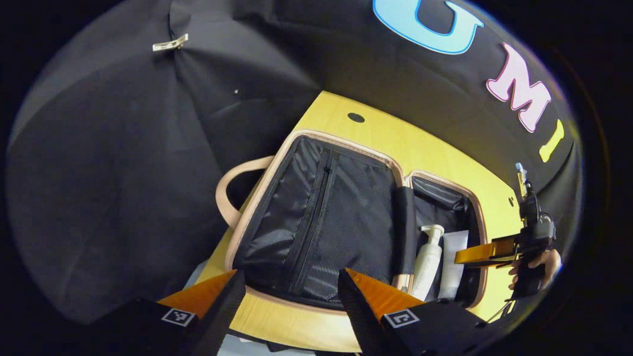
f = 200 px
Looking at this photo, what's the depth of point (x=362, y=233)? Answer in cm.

26.8

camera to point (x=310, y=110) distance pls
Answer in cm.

55.2

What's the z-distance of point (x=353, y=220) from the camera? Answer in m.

0.279

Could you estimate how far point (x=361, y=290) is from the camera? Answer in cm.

10.2

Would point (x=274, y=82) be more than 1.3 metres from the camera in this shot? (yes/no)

no

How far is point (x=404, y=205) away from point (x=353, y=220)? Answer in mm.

97

